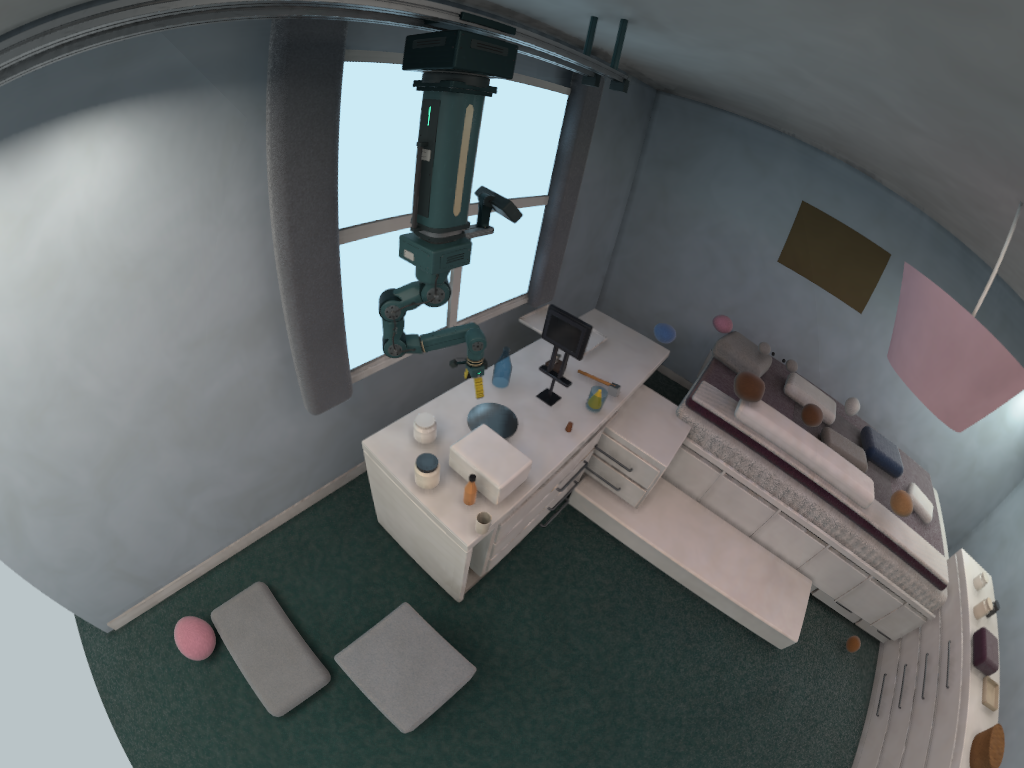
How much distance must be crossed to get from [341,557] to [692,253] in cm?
368.9

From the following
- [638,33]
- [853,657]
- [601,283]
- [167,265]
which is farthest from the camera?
[601,283]

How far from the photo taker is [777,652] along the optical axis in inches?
69.56

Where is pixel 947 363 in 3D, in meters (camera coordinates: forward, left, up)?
(0.644, -1.307, 0.062)

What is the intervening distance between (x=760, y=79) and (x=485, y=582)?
2.99 meters

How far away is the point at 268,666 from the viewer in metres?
1.32

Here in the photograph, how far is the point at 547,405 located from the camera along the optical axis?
2.14 m

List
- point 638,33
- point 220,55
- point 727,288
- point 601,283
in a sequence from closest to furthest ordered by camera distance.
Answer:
1. point 220,55
2. point 638,33
3. point 727,288
4. point 601,283

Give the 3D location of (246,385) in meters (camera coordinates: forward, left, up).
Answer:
(1.473, 1.186, -0.007)

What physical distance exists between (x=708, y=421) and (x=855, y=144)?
6.542 feet

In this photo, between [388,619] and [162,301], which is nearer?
[162,301]

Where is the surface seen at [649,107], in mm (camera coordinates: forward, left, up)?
(2749, -1232, 2477)

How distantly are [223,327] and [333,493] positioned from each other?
55.79 inches

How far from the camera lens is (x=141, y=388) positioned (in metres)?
1.04

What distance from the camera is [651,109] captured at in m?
2.79

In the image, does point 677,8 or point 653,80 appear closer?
point 677,8

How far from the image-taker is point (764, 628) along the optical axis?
5.816 ft

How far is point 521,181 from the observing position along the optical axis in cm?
204.6

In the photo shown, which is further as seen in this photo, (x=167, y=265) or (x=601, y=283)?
(x=601, y=283)

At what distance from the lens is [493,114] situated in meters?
1.60

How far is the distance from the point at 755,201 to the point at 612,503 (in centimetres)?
272.1

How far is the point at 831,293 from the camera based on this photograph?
2475 millimetres

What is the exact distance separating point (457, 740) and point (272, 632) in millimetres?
1078
